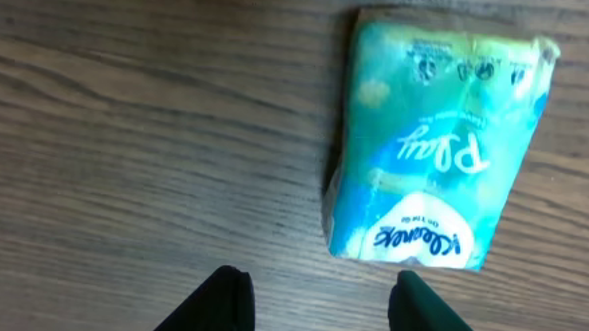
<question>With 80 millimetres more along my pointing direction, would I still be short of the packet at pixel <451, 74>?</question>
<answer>No</answer>
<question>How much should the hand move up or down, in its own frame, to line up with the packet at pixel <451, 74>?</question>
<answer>Up 38 millimetres</answer>
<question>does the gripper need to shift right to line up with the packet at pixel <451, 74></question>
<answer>Yes</answer>
